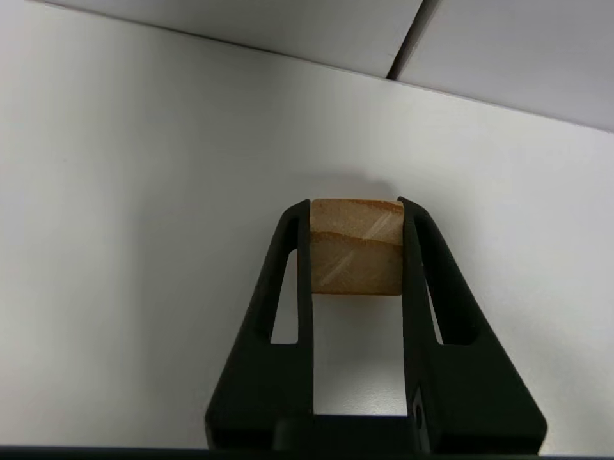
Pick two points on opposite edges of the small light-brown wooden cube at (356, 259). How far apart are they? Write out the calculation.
Real span ≈ 2.8 cm
Endpoints: (356, 294), (357, 200)
Span in the image = sqrt((357 - 356)^2 + (294 - 200)^2) = 94 px
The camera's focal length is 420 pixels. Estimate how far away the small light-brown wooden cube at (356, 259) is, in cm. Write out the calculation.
Distance = focal length * real span / span in the image = 420 * 2.8 / 94 = 12.5 cm
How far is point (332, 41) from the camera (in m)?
0.151
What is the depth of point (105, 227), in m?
0.148
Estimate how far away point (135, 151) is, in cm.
15.2
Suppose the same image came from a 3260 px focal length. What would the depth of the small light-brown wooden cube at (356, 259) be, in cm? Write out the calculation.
Distance = focal length * real span / span in the image = 3260 * 2.8 / 94 = 97.1 cm
